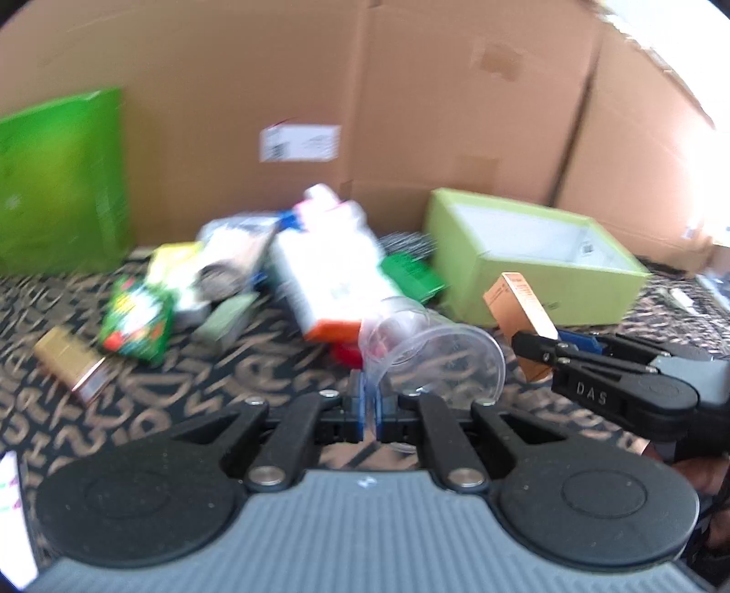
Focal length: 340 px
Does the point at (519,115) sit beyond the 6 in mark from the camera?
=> yep
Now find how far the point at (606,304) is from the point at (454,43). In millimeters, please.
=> about 377 mm
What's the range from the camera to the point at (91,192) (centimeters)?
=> about 25.5 cm
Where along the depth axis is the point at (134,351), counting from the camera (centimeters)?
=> about 22.6 cm
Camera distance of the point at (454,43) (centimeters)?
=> about 31.0 cm
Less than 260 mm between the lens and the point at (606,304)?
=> nope
